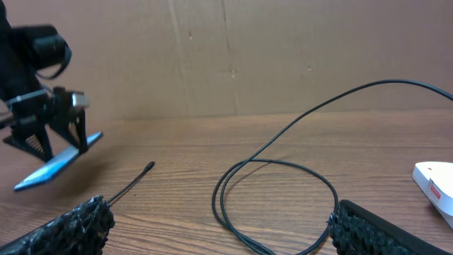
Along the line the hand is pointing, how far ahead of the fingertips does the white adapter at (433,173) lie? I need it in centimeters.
Still 18.3 cm.

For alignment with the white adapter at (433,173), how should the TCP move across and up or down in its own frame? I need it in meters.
Shift 0.280 m to the right and 0.113 m down.

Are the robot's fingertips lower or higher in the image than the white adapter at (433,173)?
The robot's fingertips are lower in the image.

